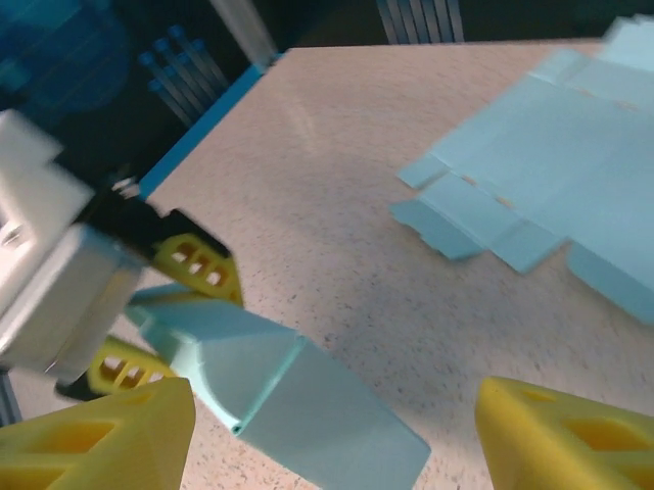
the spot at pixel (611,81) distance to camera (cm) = 38.3
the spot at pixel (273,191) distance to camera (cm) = 52.0
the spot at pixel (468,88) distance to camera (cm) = 47.0
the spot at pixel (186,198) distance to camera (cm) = 60.6
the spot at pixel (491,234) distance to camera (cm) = 34.5
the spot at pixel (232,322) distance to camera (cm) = 15.8
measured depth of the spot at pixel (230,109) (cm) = 75.3
